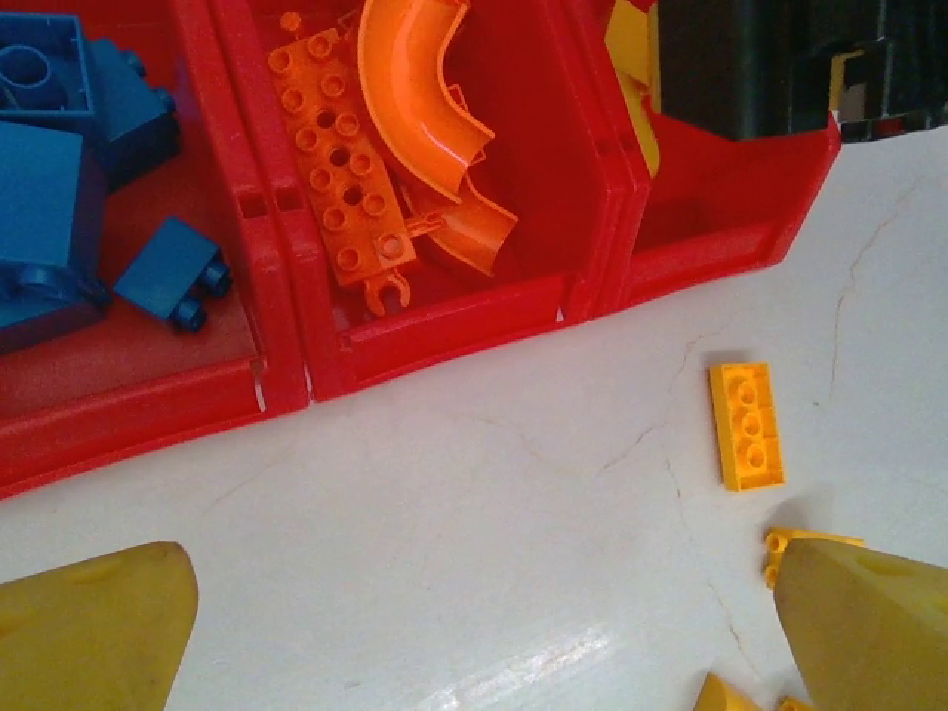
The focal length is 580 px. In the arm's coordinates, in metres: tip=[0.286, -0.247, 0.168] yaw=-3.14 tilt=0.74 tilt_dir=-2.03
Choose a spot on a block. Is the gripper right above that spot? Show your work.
Block: at (179, 265)
Spot straight below the gripper: (341, 514)
Gap right in the picture: about -0.062 m
Gap up in the picture: about 0.083 m
Picture right, in the arm's axes = (cos(yaw), sin(yaw)) = (cos(-3.14), sin(-3.14)) = (-1.000, -0.002)
Picture up, in the arm's axes = (-sin(yaw), cos(yaw)) = (0.002, -1.000)
Move = gap right * picture right + gap up * picture up = -0.062 * (-1.000, -0.002) + 0.083 * (0.002, -1.000) = (0.062, -0.083) m
Goal = tip + move = (0.286, -0.247) + (0.062, -0.083) = (0.348, -0.330) m
Distance to move = sqrt(0.062^2 + (-0.083)^2) = 0.104 m
Lined up (within 0.02 m)? 0.104 >= 0.02, so no
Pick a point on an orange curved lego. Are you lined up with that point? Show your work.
Orange curved lego: at (433, 137)
Spot straight below the gripper: (341, 514)
Gap right in the picture: about 0.019 m
Gap up in the picture: about 0.137 m
Picture right, in the arm's axes = (cos(yaw), sin(yaw)) = (cos(-3.14), sin(-3.14)) = (-1.000, -0.002)
Picture up, in the arm's axes = (-sin(yaw), cos(yaw)) = (0.002, -1.000)
Move = gap right * picture right + gap up * picture up = 0.019 * (-1.000, -0.002) + 0.137 * (0.002, -1.000) = (-0.019, -0.137) m
Goal = tip + move = (0.286, -0.247) + (-0.019, -0.137) = (0.267, -0.384) m
Distance to move = sqrt((-0.019)^2 + (-0.137)^2) = 0.138 m
Lined up (within 0.02 m)? 0.138 >= 0.02, so no
